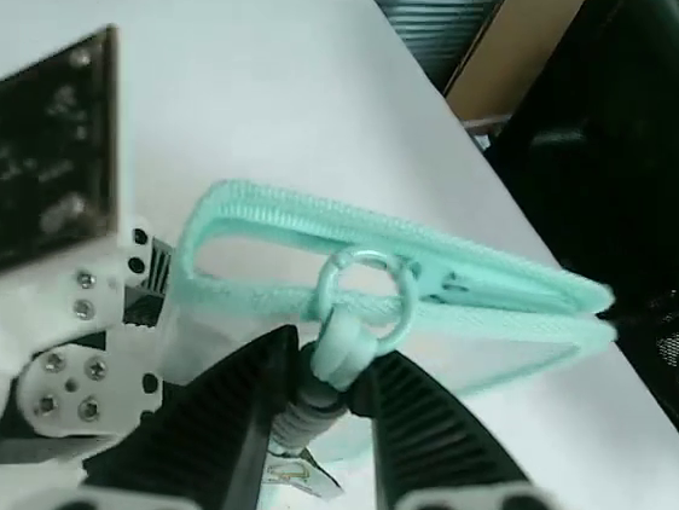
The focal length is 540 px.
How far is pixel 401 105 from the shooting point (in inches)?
19.28

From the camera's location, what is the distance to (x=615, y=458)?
0.41 meters

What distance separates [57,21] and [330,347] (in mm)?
374

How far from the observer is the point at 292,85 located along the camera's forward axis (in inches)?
17.53

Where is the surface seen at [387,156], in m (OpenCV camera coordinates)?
(0.039, -0.082, 0.450)

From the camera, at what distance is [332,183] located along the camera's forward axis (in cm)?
41.2

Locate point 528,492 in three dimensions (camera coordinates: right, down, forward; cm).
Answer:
(2.8, 3.5, 8.0)

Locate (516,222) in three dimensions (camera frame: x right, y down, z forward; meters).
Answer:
(0.156, -0.028, 0.479)

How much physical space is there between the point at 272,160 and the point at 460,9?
2.971 feet

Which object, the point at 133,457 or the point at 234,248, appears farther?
the point at 234,248

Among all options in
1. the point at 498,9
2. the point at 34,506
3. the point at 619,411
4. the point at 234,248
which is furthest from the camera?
the point at 498,9

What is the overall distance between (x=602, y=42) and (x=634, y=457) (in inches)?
13.95

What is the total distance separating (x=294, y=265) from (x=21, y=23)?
0.24 m

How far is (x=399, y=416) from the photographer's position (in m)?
0.10

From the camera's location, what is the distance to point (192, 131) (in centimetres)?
38.2

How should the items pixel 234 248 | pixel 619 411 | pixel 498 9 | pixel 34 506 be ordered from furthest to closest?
pixel 498 9
pixel 619 411
pixel 234 248
pixel 34 506

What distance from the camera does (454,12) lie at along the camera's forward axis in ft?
3.74

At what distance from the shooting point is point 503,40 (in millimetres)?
1164

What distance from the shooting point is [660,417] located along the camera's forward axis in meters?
0.45

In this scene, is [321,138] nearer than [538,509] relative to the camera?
No

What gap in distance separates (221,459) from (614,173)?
0.54 m

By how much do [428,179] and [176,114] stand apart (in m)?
0.21

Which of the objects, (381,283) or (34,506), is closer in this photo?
(34,506)
